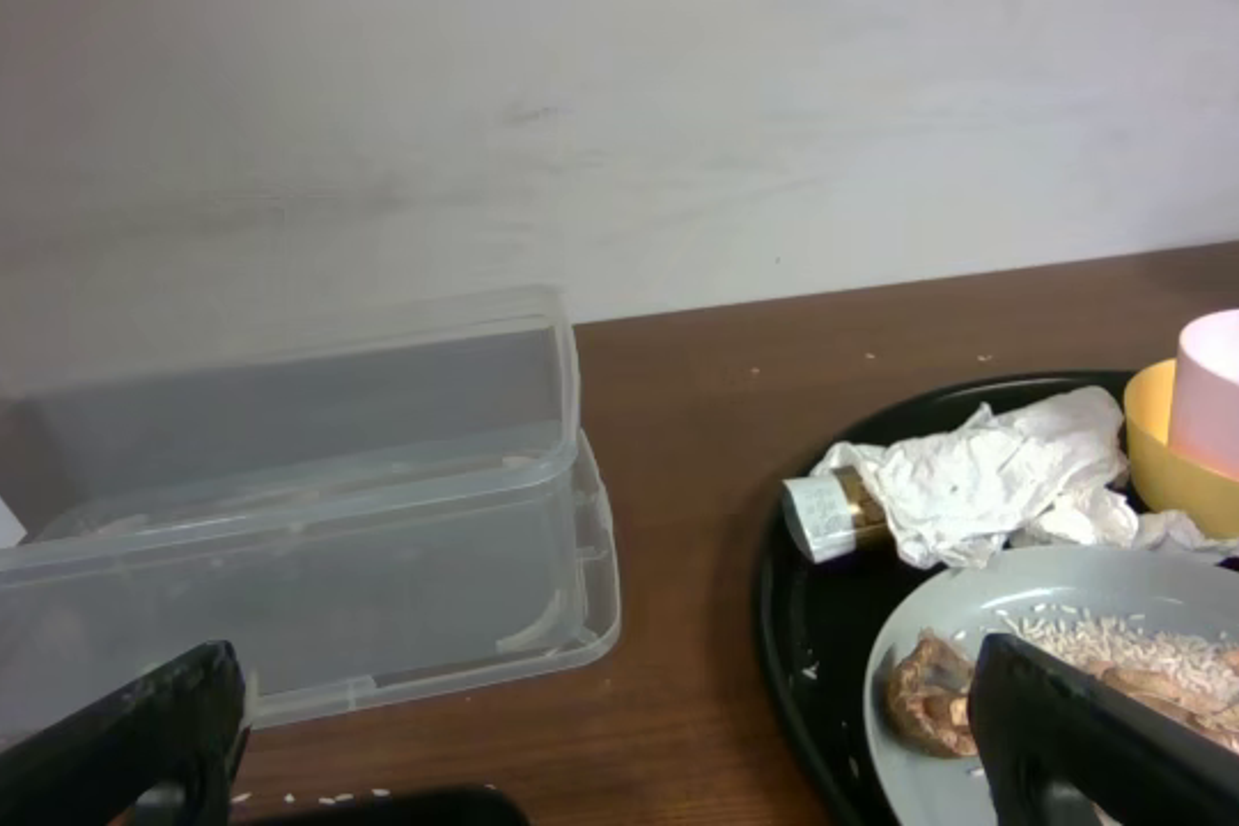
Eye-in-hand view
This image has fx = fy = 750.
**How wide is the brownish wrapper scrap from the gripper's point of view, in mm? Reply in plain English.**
It measures about 38 millimeters.

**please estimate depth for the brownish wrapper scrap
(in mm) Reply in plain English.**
The depth is 329 millimeters.

